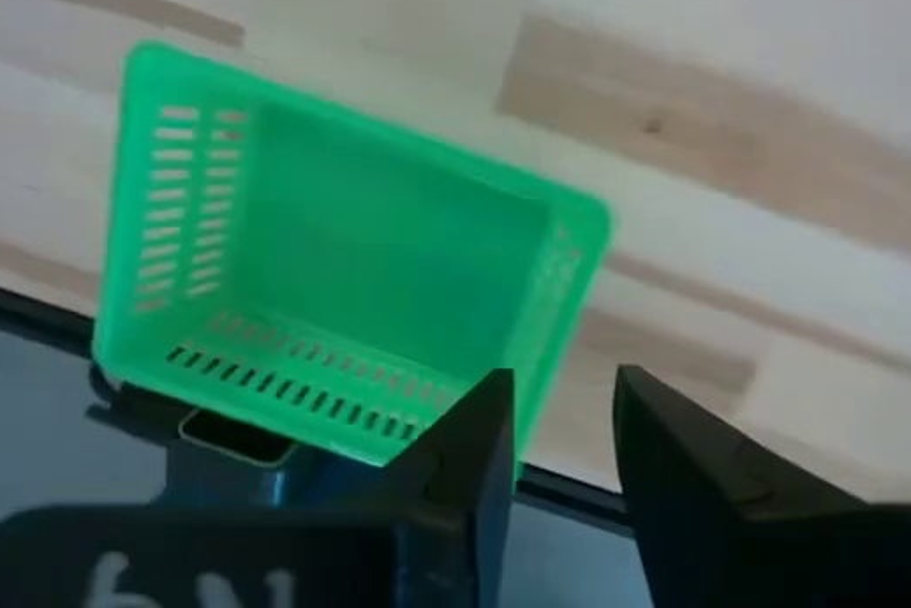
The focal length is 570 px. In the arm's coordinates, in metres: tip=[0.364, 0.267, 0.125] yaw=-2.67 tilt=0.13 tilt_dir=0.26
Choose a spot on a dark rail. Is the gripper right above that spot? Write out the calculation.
Dark rail: at (13, 309)
Spot straight below the gripper: (575, 274)
Error right in the picture ≈ -0.259 m
Error up in the picture ≈ -0.041 m
Picture right, in the arm's axes = (cos(yaw), sin(yaw)) = (cos(-2.67), sin(-2.67)) = (-0.891, -0.454)
Picture up, in the arm's axes = (-sin(yaw), cos(yaw)) = (0.454, -0.891)
Move = error right × picture right + error up × picture up = -0.259 × (-0.891, -0.454) + (-0.041) × (0.454, -0.891) = (0.212, 0.154) m
New position = tip + move = (0.364, 0.267) + (0.212, 0.154) = (0.576, 0.421) m
Length of the move = √(0.212² + 0.154²) = 0.262 m
Lined up (within 0.02 m)? 0.262 ≥ 0.02, so no
